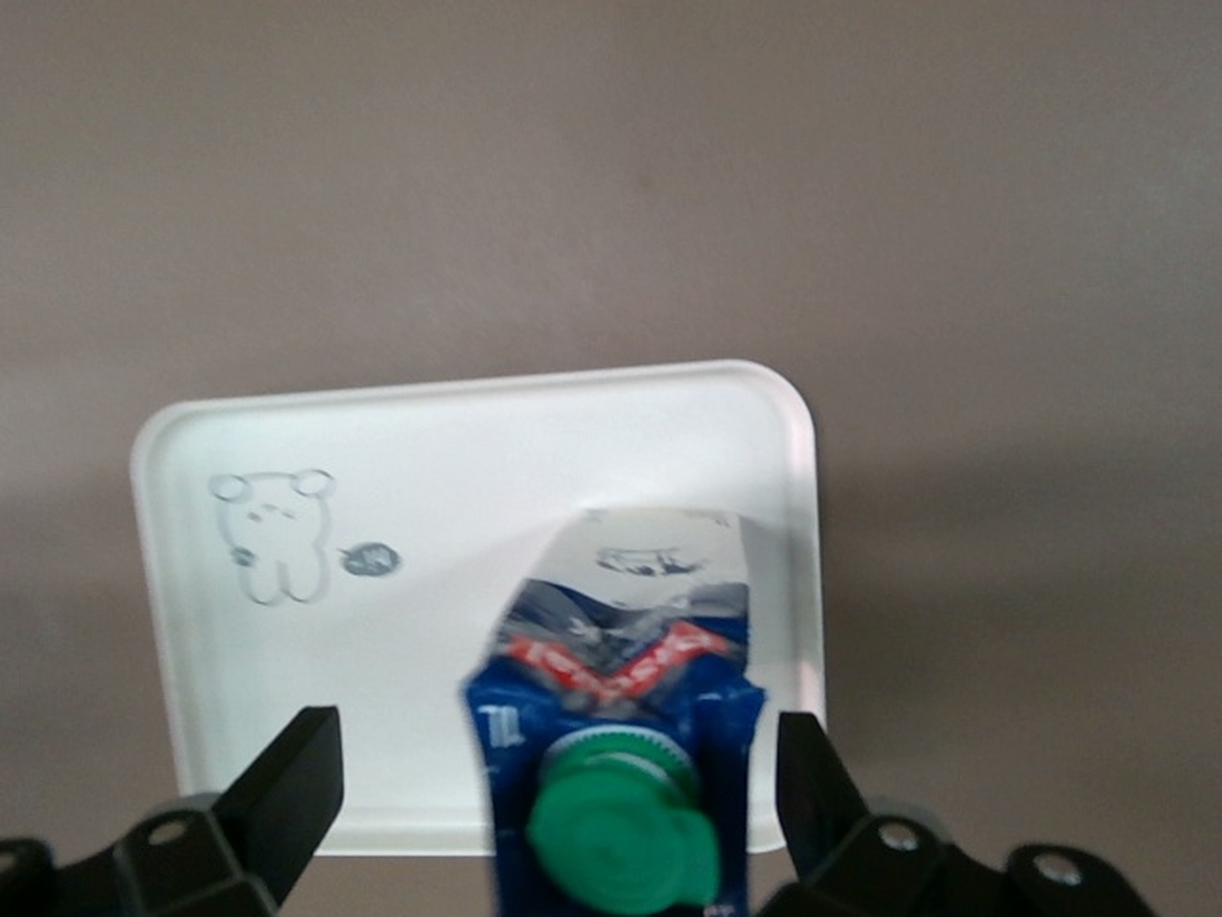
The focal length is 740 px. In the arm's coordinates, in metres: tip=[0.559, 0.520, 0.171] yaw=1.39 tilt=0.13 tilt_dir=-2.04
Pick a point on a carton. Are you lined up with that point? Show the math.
Carton: at (621, 736)
Where the gripper would land: (567, 730)
Gap right in the picture ≈ 0.015 m
Gap up in the picture ≈ 0.009 m
Picture right, in the arm's axes = (cos(yaw), sin(yaw)) = (cos(1.39), sin(1.39)) = (0.180, 0.984)
Picture up, in the arm's axes = (-sin(yaw), cos(yaw)) = (-0.984, 0.180)
Move = gap right * picture right + gap up * picture up = 0.015 * (0.180, 0.984) + 0.009 * (-0.984, 0.180) = (-0.006, 0.016) m
Target = tip + move = (0.559, 0.520) + (-0.006, 0.016) = (0.553, 0.536) m
Length of the move = sqrt((-0.006)^2 + 0.016^2) = 0.017 m
Lined up (within 0.02 m)? 0.017 < 0.02, so yes
